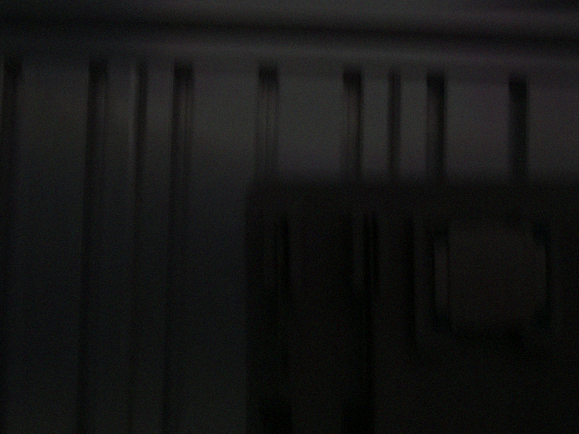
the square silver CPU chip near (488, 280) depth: 21.4cm
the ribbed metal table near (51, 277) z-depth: 23.1cm
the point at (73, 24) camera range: 24.0cm
